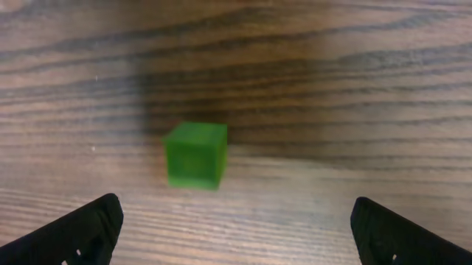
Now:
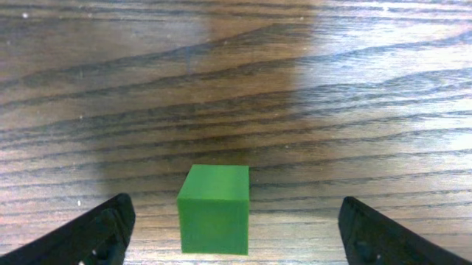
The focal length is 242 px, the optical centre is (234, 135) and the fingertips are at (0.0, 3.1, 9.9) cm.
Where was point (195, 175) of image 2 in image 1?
[181, 128]
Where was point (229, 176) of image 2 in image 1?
[209, 130]
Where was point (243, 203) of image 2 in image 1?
[214, 148]
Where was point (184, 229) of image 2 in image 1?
[170, 164]
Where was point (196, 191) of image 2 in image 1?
[180, 137]
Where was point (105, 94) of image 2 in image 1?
[115, 60]
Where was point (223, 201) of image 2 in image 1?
[199, 145]
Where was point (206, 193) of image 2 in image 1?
[187, 139]
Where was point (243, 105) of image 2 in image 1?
[223, 74]
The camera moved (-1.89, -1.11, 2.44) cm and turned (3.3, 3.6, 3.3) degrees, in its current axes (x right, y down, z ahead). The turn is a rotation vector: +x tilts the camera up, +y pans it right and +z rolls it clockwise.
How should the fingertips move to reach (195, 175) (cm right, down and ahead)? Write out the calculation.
Same point in image 1: (181, 128)
Lens distortion: small
Without the rotation = (181, 128) rotated by (-3.3, -3.6, -3.3) degrees = (165, 145)
Disparity in x = 165 - 195 = -30 px
Pixels from centre = 165 - 234 = -69 px
Depth = (focal length · move right - pixels from centre · move ahead) / disparity = (242 · (-1.89) - (-69) · 2.44) / (-30) = (-457.38 - (-168.36)) / (-30) = -289.02 / (-30) = 9.6 cm
Right of the camera = (x - centre x) · depth / focal length = (195 - 234) · 9.6 / 242 = -1.5 cm
Down from the camera = (y - centre y) · depth / focal length = (175 - 135) · 9.6 / 242 = 1.6 cm
Offset = (right, down, depth) - fingertips = (-1.5, 1.6, 9.6) - (0.0, 3.1, 9.9) = (-1.5, -1.5, -0.3) cm
If I closed now, would that point be between the fingertips? maybe
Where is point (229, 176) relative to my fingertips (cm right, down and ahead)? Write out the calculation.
Same point in image 1: (209, 130)
Lens distortion: small
Without the rotation = (209, 130) rotated by (-3.3, -3.6, -3.3) degrees = (194, 146)
Disparity in x = 194 - 229 = -35 px
Pixels from centre = 194 - 234 = -40 px
Depth = (focal length · move right - pixels from centre · move ahead) / disparity = (242 · (-1.89) - (-40) · 2.44) / (-35) = (-457.38 - (-97.6)) / (-35) = -359.78 / (-35) = 10.3 cm
Right of the camera = (x - centre x) · depth / focal length = (229 - 234) · 10.3 / 242 = -0.2 cm
Down from the camera = (y - centre y) · depth / focal length = (176 - 135) · 10.3 / 242 = 1.7 cm
Offset = (right, down, depth) - fingertips = (-0.2, 1.7, 10.3) - (0.0, 3.1, 9.9) = (-0.2, -1.4, 0.4) cm
If I closed now, would that point be between the fingertips? maybe
